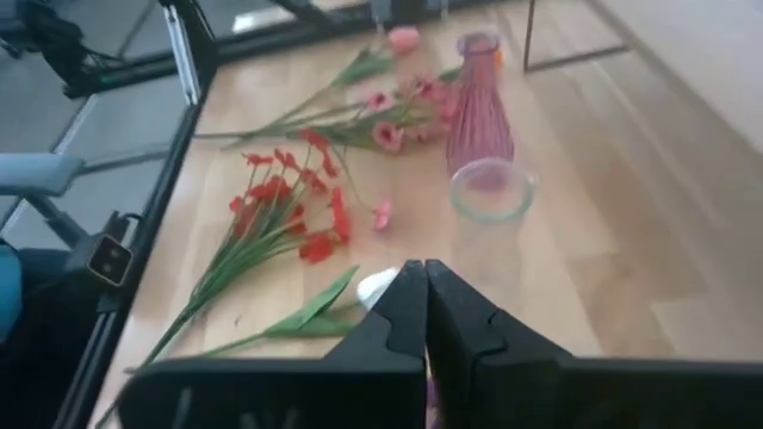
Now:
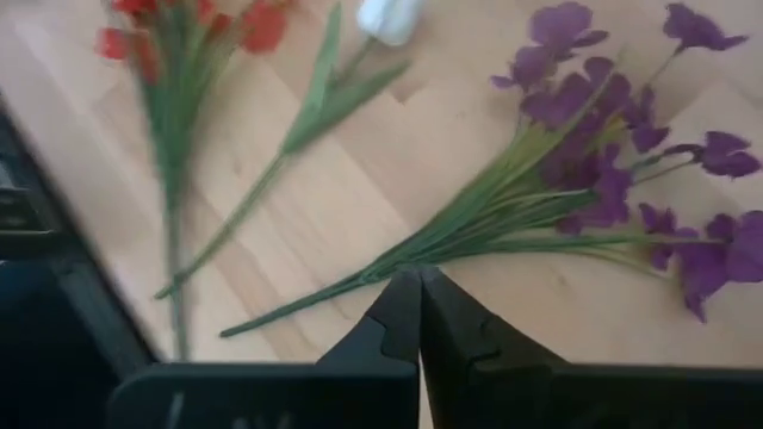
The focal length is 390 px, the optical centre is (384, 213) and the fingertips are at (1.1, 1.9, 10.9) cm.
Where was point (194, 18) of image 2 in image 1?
[285, 218]
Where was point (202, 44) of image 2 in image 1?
[279, 233]
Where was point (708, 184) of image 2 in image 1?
out of view
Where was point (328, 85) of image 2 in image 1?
[317, 312]
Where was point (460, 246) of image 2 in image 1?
out of view
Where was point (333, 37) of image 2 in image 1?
[339, 285]
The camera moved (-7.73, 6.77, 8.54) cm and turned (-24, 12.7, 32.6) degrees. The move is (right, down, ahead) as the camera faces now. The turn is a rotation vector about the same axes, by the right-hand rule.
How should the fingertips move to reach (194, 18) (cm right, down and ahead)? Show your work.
Match in image 1: (285, 218)
Lens distortion: small
Corrected for the turn = (285, 218) rotated by (24, -12.7, -32.6) degrees = (153, 138)
Parallax in y = 138 - 18 = 120 px
Pixels from centre = 138 - 213 = -75 px
Depth = (focal length * move down - pixels from centre * move ahead) / parallax = (390 * 6.77 - (-75) * 8.54) / 120 = (2640.3 - (-640.5)) / 120 = 3280.8 / 120 = 27.3 cm
Right of the camera: about -13.4 cm
Down from the camera: about -13.8 cm
From the fingertips = (right, down, depth) - fingertips = (-13.4, -13.8, 27.3) - (1.1, 1.9, 10.9) = (-14.5, -15.7, 16.4) cm
Between the fingers? no
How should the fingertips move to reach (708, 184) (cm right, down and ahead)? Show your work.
Match in image 1: out of view, so can't triangulate
Depth by eye: about 20.9 cm
Right of the camera: about 17.6 cm
Down from the camera: about -1.6 cm
From the fingertips = (right, down, depth) - fingertips = (17.6, -1.6, 20.9) - (1.1, 1.9, 10.9) = (16.5, -3.5, 10.0) cm
Between the fingers? no
